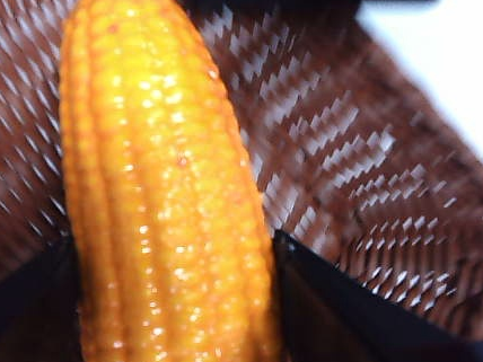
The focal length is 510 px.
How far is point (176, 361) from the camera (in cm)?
13.3
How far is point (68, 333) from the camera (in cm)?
14.4
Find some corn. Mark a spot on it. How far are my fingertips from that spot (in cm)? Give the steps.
Where the fingertips would meet: pixel (176, 248), depth: about 13.3 cm
Corn: pixel (163, 201), depth: about 14.1 cm
Forward = object depth - fingertip depth = 14.1 - 13.3 = 0.8 cm
Right of the fingertips: about -0.4 cm
Down from the fingertips: about -1.1 cm
Distance = sqrt(forward^2 + right^2 + down^2) = sqrt(0.8^2 + (-0.4)^2 + (-1.1)^2) = 1.4 cm
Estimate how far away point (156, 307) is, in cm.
13.7
